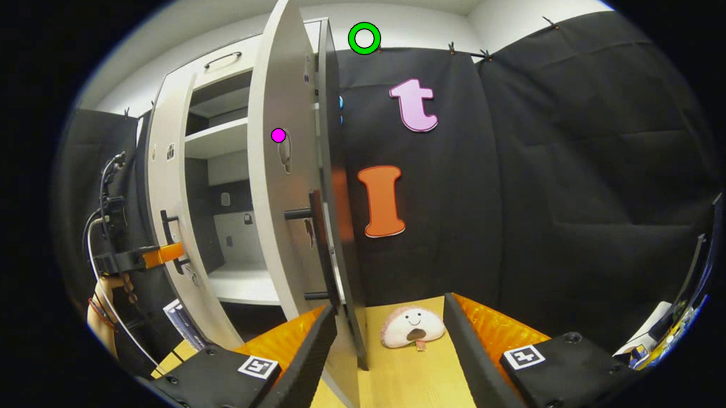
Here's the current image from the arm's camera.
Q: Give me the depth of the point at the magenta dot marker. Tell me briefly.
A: Estimated at 6.7 cm.
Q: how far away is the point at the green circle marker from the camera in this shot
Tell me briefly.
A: Maybe 27.1 cm.
